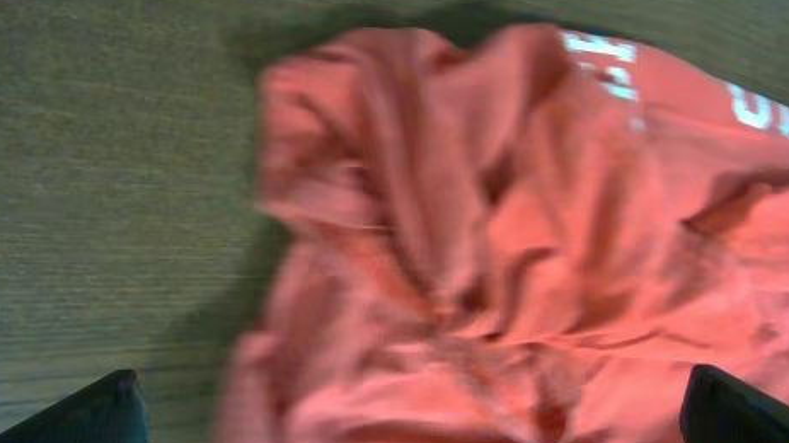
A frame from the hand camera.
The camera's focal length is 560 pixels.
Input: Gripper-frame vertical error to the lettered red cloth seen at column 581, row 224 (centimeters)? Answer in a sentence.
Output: The up/down offset of the lettered red cloth seen at column 581, row 224 from the tool axis, in the gripper frame, is 4.4 centimeters down.
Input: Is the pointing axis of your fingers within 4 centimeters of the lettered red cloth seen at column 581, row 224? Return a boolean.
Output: false
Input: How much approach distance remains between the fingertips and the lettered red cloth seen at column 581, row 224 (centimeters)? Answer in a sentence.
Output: Moving straight along its axis, the tool tip reaches the level of the lettered red cloth seen at column 581, row 224 after 14.5 centimeters.
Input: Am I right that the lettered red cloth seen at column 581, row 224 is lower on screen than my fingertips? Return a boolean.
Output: False.
